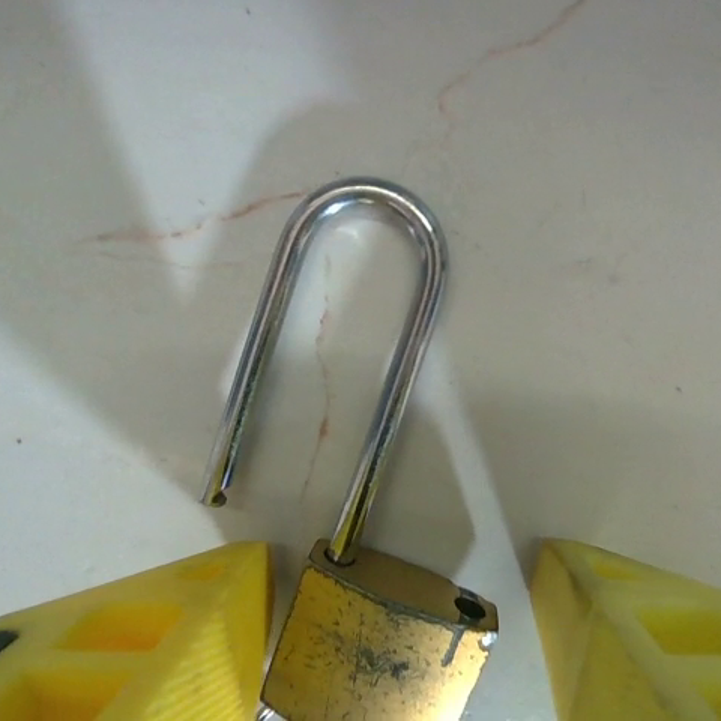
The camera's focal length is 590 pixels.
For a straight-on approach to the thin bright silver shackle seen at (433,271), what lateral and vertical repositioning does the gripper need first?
Right by 0.3 centimeters and up by 4.6 centimeters.
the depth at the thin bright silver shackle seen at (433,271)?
8.4 centimeters.
